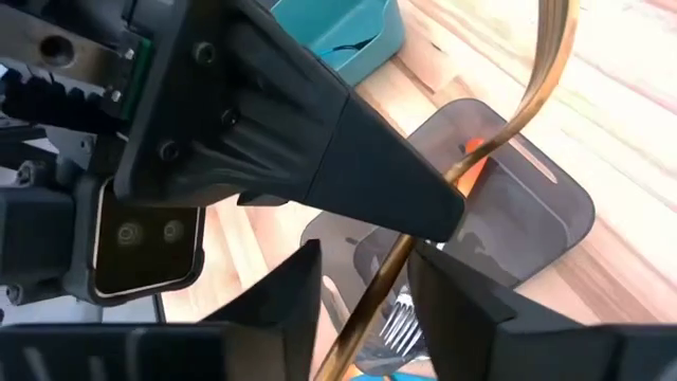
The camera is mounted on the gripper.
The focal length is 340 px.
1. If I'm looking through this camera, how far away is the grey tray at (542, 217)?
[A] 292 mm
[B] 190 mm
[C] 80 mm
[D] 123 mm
A
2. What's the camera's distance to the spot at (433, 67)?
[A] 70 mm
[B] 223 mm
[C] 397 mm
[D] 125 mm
C
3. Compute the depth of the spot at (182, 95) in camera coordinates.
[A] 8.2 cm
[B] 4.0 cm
A
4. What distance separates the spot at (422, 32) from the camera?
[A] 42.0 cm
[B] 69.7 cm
A
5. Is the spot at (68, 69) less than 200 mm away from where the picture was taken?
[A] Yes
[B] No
A
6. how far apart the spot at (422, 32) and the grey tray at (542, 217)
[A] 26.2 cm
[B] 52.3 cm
A
